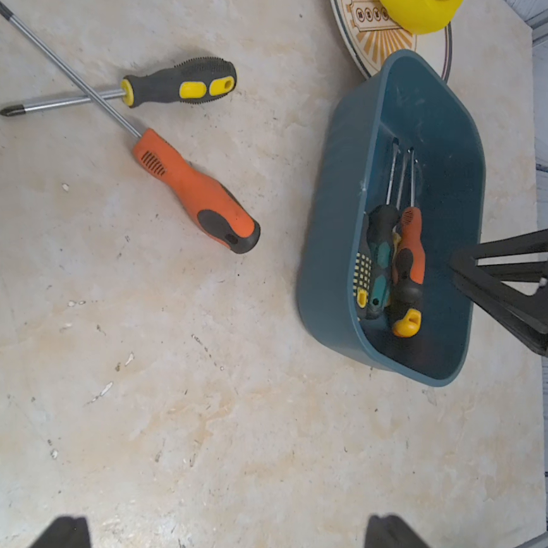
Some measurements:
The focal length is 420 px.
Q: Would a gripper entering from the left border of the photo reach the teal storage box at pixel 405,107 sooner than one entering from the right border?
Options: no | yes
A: no
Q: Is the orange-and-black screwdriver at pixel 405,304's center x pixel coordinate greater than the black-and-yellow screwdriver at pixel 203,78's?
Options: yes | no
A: yes
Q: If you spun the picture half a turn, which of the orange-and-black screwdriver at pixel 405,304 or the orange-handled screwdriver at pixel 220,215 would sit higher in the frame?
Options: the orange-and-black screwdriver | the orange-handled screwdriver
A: the orange-and-black screwdriver
